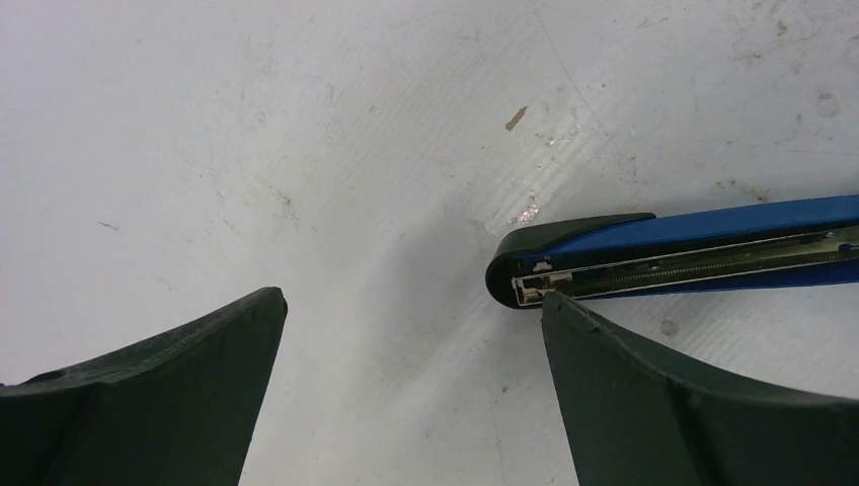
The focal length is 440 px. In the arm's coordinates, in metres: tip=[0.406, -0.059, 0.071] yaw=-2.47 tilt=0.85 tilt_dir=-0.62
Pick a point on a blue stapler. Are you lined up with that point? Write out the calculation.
Blue stapler: at (774, 243)
Where the gripper would land if it went straight down: (457, 274)
Gap right in the image ≈ 0.116 m
Gap up in the image ≈ 0.019 m
Image right, in the arm's axes = (cos(yaw), sin(yaw)) = (cos(-2.47), sin(-2.47)) = (-0.783, -0.622)
Image up, in the arm's axes = (-sin(yaw), cos(yaw)) = (0.622, -0.783)
Move = gap right × image right + gap up × image up = 0.116 × (-0.783, -0.622) + 0.019 × (0.622, -0.783) = (-0.079, -0.087) m
Target = tip + move = (0.406, -0.059) + (-0.079, -0.087) = (0.327, -0.146) m
Length of the move = √((-0.079)² + (-0.087)²) = 0.118 m
Lined up (within 0.02 m)? 0.118 ≥ 0.02, so no
